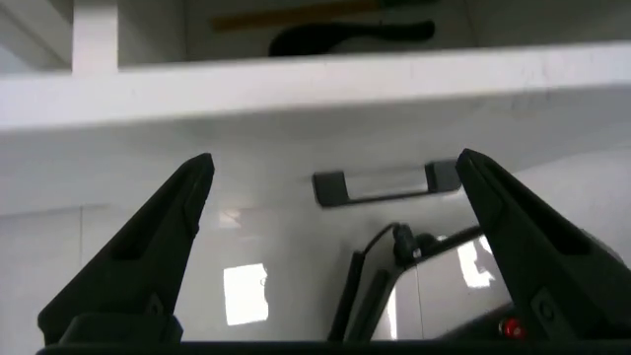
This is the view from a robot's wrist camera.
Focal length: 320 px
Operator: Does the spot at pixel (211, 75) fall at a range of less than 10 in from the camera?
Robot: yes
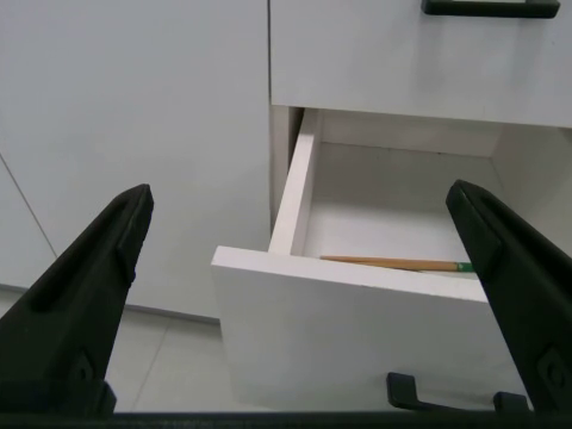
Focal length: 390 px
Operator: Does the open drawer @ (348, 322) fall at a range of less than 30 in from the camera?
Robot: yes
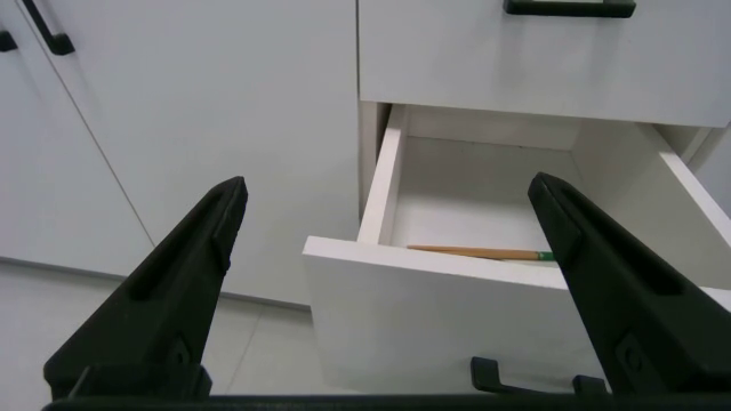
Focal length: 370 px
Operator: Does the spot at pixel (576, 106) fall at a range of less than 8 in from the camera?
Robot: no
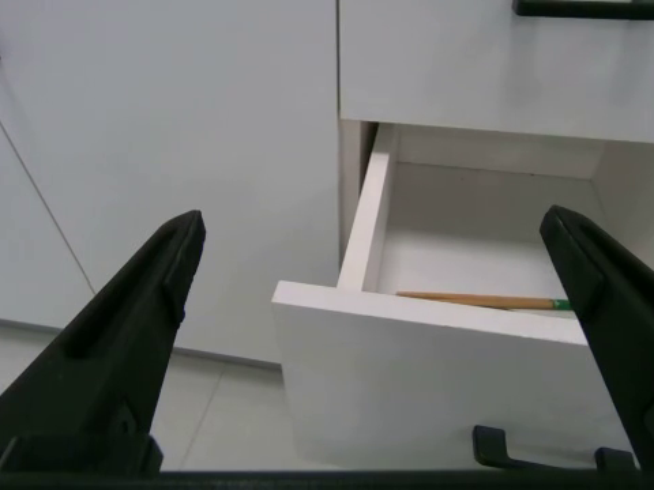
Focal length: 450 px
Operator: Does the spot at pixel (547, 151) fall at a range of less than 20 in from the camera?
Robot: no
